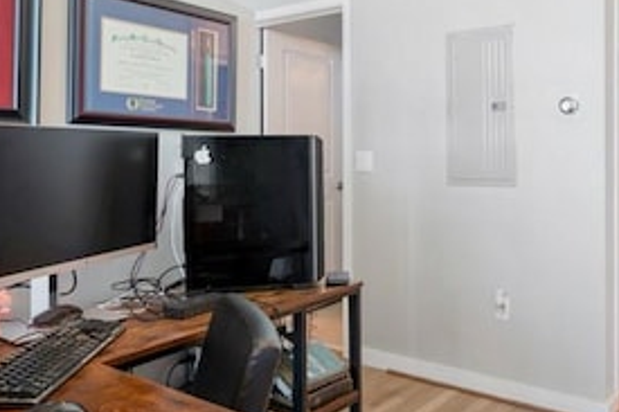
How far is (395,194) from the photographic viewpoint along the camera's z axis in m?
3.00

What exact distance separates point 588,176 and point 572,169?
75mm

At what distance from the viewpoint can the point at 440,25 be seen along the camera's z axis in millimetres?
2721

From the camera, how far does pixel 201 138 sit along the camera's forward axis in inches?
78.6

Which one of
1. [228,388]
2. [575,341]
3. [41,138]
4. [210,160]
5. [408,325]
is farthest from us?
[408,325]

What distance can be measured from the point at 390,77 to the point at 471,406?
5.42ft

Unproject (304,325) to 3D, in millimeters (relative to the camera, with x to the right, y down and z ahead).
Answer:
(8, 354, 1815)

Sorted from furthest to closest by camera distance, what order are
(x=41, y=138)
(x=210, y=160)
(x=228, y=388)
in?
(x=210, y=160), (x=41, y=138), (x=228, y=388)

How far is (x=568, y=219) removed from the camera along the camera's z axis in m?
2.35

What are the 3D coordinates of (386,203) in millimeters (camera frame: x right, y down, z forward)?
(430, -18, 3045)

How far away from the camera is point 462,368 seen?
2766mm

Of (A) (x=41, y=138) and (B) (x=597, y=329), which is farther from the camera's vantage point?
(B) (x=597, y=329)

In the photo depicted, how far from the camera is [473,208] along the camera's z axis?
8.77ft

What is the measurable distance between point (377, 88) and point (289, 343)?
1573 millimetres

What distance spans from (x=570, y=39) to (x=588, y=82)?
21 centimetres

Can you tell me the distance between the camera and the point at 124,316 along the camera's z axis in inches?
70.0

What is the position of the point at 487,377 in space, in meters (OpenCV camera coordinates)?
(0.86, 0.80, 2.67)

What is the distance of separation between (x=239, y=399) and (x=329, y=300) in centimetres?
77

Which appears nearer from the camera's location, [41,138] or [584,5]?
[41,138]

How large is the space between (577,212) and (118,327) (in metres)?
1.78

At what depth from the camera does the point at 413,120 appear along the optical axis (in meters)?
2.88

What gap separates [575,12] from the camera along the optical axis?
7.35 feet
